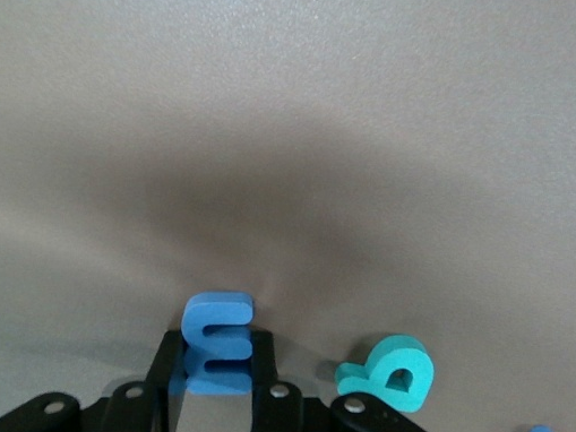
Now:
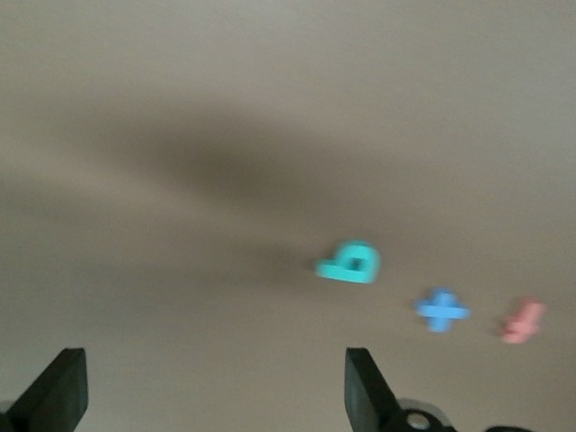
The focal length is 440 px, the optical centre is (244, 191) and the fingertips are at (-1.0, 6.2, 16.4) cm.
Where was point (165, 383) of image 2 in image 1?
out of view
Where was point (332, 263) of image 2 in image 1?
[364, 374]
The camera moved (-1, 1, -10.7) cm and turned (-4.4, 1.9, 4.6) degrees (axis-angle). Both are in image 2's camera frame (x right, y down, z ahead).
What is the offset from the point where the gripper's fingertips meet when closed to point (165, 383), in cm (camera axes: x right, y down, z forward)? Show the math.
Same point in image 1: out of view, so can't triangulate
Depth by eye ≈ 29.9 cm
Right of the camera ≈ -5.4 cm
Down from the camera ≈ 13.2 cm
From the fingertips = (right, down, depth) − fingertips = (-5.4, 13.2, 29.9) − (-1.0, 6.2, 16.4) = (-4.4, 7.0, 13.5) cm
If I closed now, would that point be between the fingertips? no
